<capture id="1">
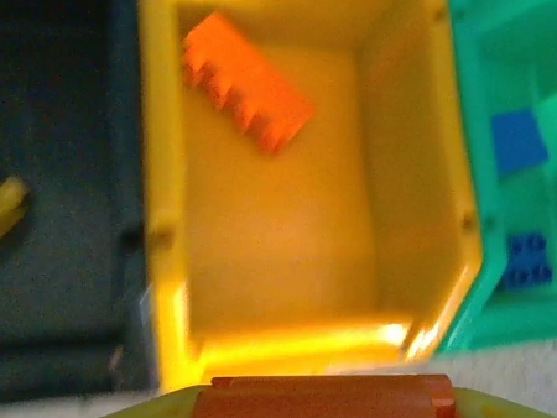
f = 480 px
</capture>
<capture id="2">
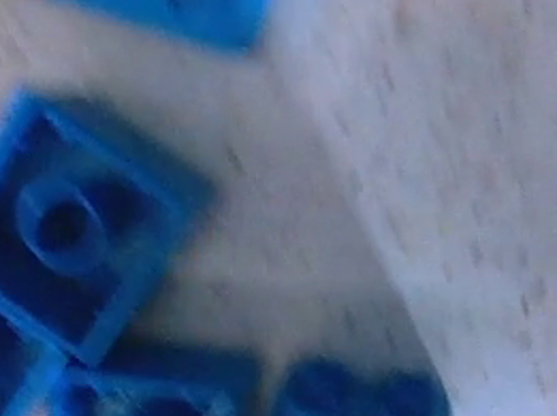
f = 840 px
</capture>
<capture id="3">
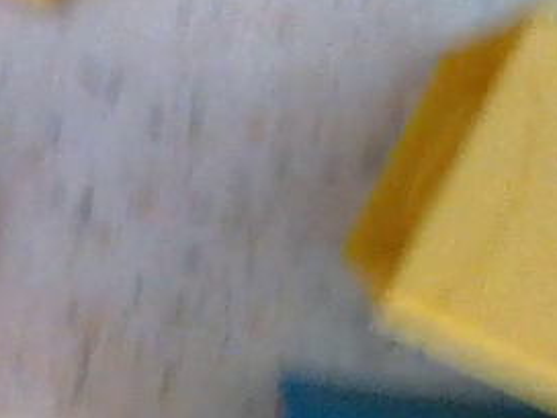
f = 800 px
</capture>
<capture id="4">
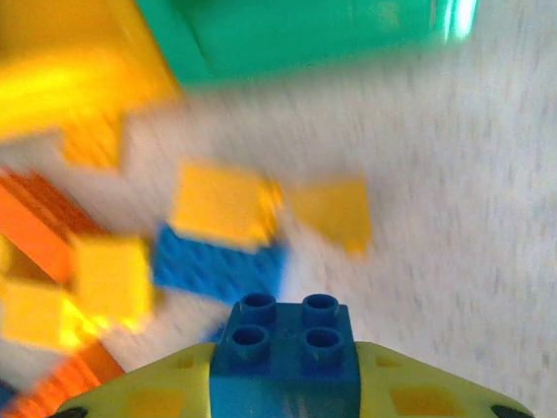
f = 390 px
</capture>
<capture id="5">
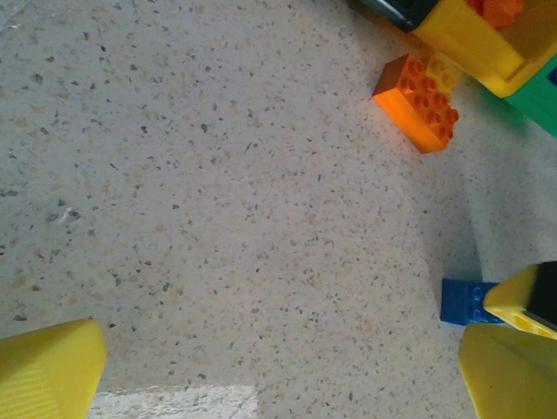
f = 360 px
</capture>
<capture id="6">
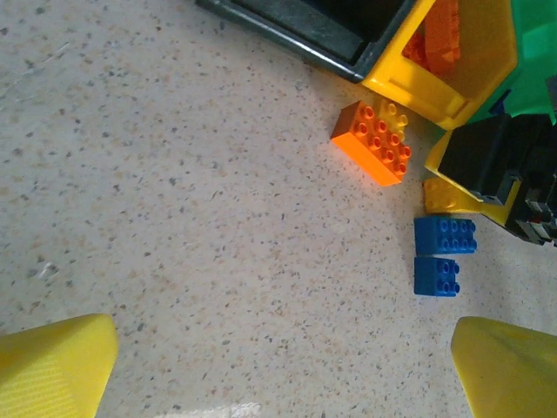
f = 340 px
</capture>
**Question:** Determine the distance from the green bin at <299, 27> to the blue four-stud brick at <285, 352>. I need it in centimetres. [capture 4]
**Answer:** 12.1 centimetres

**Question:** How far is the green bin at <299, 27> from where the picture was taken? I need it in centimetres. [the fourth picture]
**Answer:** 14.9 centimetres

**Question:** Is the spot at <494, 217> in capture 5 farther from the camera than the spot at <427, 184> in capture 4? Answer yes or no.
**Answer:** Yes

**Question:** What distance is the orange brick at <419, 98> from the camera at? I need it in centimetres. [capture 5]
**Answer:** 22.9 centimetres

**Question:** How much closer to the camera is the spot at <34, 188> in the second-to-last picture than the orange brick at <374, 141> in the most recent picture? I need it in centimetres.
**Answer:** 11.3 centimetres

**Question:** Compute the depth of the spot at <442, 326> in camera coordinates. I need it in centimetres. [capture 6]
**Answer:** 30.3 centimetres

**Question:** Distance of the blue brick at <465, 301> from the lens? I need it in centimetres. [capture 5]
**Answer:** 26.2 centimetres

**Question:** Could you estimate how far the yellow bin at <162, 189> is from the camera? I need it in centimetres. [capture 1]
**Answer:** 15.9 centimetres

